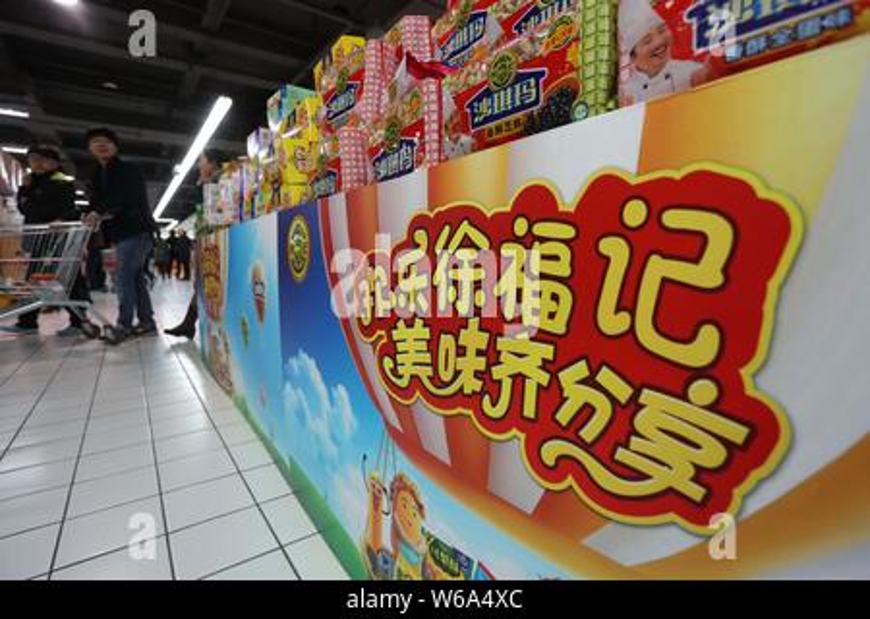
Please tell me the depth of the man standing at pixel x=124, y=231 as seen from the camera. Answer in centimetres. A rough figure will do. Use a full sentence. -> The man standing at pixel x=124, y=231 has a depth from the camera of 364 cm.
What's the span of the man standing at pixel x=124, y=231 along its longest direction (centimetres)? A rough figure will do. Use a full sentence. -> From one end to the other, the man standing at pixel x=124, y=231 is roughly 152 cm.
